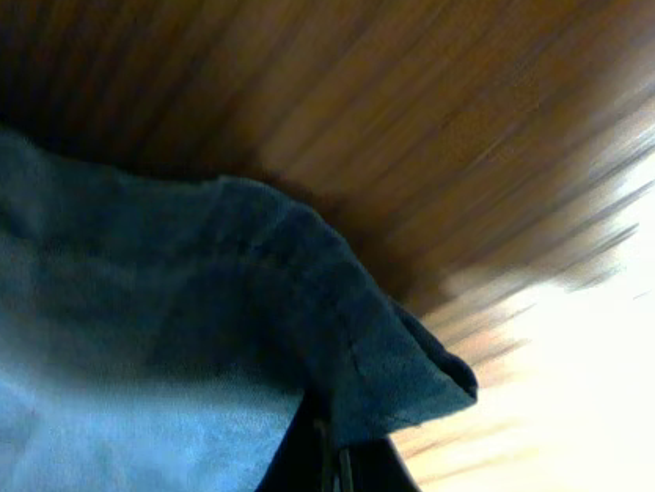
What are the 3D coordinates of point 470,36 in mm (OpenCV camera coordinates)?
(17, -25, 61)

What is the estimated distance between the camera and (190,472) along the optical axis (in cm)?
12.6

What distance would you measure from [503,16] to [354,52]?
1.9 centimetres

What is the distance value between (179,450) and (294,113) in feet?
0.291

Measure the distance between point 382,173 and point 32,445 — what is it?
0.130 metres

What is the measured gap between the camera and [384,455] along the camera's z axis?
70mm

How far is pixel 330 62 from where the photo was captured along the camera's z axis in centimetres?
6.8

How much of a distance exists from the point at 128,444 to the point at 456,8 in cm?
12.1

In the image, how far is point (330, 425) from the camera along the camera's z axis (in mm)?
80

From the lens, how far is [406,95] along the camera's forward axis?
67 mm

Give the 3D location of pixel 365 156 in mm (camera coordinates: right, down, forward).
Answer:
(6, -13, 74)

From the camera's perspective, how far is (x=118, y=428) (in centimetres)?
12.3

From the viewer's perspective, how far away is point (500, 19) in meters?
0.059

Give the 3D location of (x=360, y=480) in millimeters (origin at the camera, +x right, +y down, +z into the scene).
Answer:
(4, 29, 64)

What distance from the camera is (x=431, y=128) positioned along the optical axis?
0.069 metres

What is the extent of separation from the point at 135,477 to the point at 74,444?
1.8 centimetres

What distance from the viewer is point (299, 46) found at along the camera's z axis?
67 millimetres
